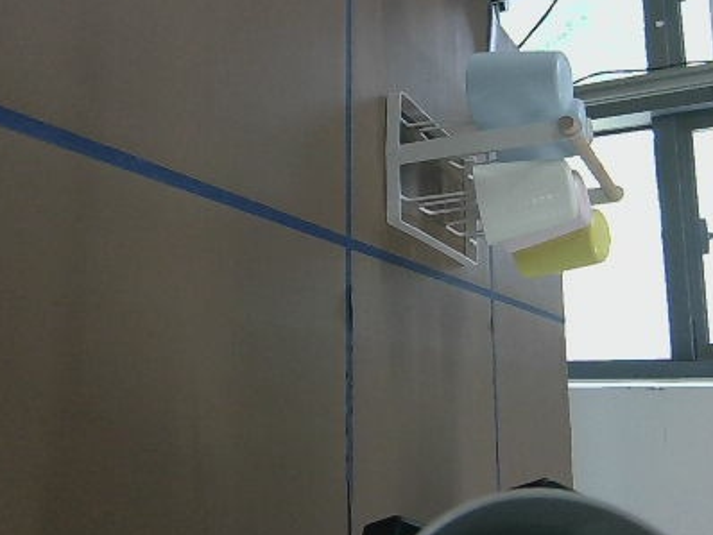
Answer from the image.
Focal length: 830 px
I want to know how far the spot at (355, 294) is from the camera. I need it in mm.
Maybe 714 millimetres.
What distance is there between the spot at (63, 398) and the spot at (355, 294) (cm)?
Best guess: 34.1 centimetres.
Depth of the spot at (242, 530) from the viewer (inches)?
Somewhere near 21.2 inches.
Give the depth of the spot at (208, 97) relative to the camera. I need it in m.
0.537 metres from the camera.
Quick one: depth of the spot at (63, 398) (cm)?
40.7 centimetres, roughly.
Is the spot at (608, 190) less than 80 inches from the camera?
Yes
